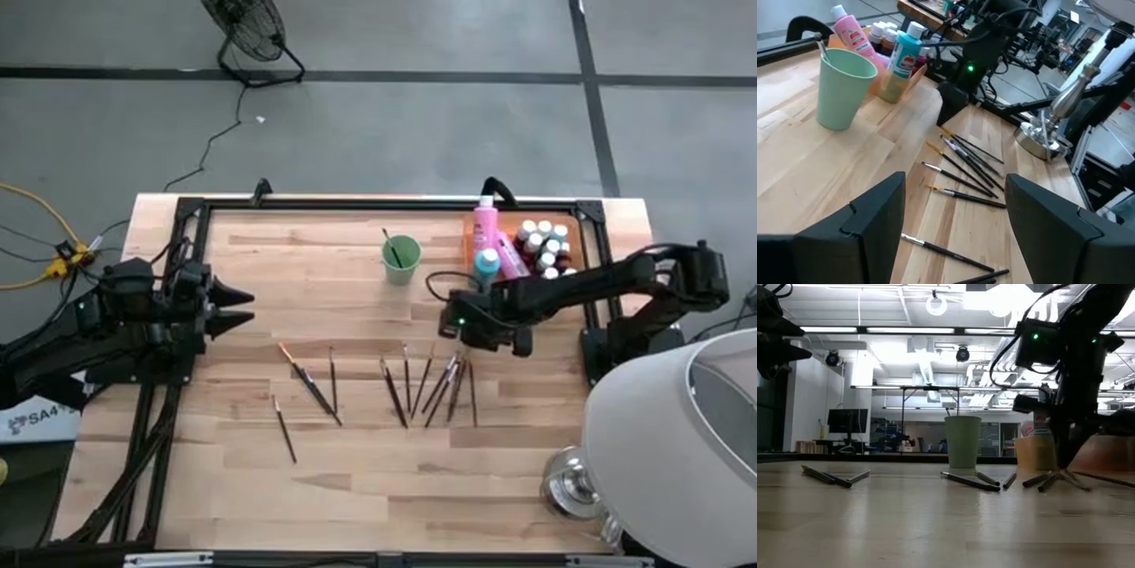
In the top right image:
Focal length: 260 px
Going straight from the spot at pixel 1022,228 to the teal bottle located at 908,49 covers 46.0 centimetres.
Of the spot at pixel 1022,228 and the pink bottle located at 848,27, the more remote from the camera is the pink bottle located at 848,27.
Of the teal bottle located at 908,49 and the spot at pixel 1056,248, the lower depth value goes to the spot at pixel 1056,248.
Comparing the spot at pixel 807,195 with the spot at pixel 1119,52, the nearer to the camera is the spot at pixel 807,195.
